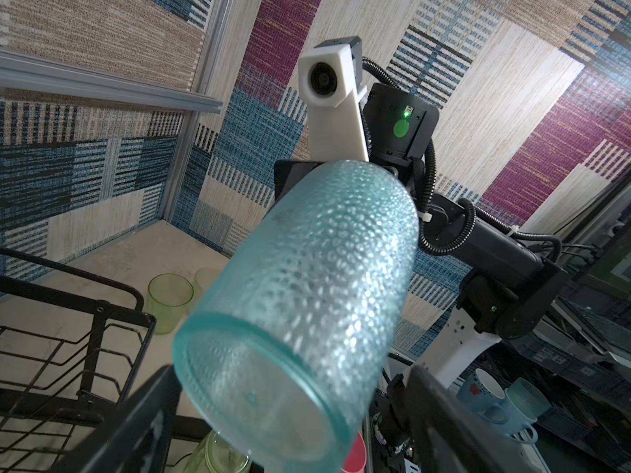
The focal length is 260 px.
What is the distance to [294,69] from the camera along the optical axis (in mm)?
650

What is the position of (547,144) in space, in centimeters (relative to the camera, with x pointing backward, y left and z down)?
(-65.7, -53.1, -20.0)

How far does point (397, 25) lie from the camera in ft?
1.95

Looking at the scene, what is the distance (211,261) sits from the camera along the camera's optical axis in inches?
30.03

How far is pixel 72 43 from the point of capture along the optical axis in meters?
0.35

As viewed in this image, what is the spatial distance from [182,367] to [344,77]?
0.18 metres

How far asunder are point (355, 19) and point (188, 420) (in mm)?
794

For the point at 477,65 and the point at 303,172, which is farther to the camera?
the point at 477,65

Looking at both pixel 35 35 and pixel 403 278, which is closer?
pixel 403 278

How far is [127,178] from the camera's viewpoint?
0.61 meters

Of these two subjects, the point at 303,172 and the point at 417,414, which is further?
the point at 303,172

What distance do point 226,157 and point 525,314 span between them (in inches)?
28.77

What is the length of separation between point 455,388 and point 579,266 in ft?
1.53

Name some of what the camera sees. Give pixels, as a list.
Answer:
- teal cup (318, 287)

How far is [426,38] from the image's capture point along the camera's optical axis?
23.48 inches

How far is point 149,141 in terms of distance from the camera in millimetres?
624

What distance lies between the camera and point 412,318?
2.857 feet

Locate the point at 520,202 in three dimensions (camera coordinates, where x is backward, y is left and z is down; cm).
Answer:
(-71.1, -51.0, -8.1)
